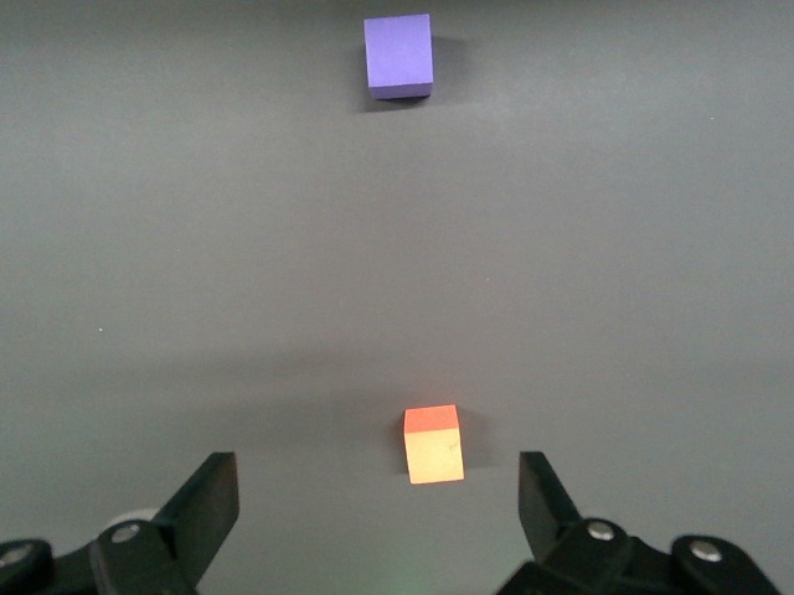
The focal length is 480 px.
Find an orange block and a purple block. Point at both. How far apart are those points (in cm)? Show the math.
Orange block: at (431, 433), depth ≈ 52.8 cm
Purple block: at (398, 42), depth ≈ 44.6 cm
Difference across the image ≈ 38.9 cm
Depth difference = 52.8 − 44.6 = 8.2 cm
Total distance = √(difference across the image² + depth difference²) = √(38.9² + 8.2²) = 39.8 cm
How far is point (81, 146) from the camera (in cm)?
52.9
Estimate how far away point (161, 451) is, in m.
0.605
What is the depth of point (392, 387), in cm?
57.7
